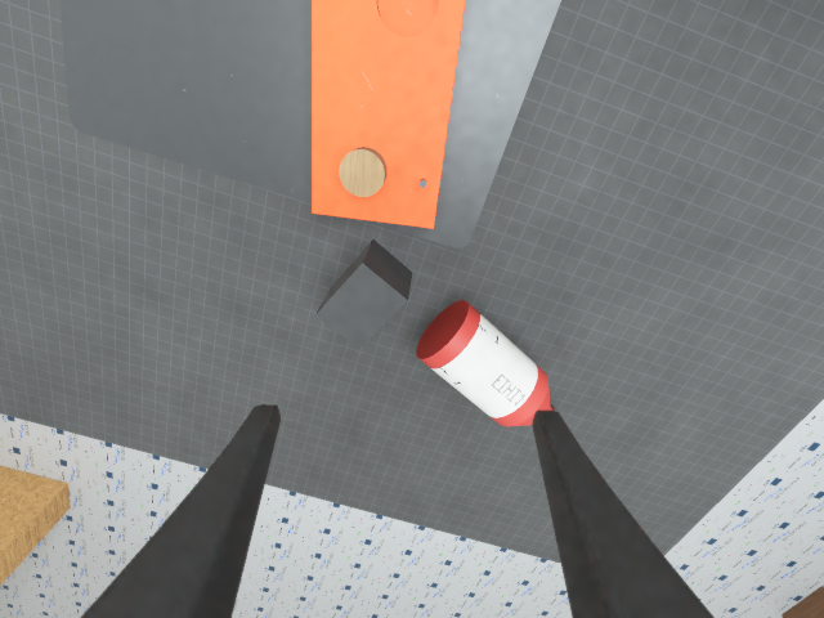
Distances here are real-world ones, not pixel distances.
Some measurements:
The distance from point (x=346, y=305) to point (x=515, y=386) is 16.8 centimetres.
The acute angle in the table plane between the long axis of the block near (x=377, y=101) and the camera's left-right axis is 84 deg.
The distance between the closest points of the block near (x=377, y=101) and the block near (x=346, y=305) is 2.7 centimetres.
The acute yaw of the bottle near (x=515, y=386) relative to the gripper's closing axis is 42 deg.
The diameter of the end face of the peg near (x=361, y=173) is 3.5 centimetres.
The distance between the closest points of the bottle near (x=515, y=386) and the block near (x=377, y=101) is 7.8 centimetres.
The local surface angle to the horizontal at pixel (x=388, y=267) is 90 deg.
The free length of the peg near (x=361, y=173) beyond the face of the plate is 1.6 centimetres.
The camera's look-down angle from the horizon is 63 deg.
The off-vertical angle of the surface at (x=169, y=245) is 90 deg.
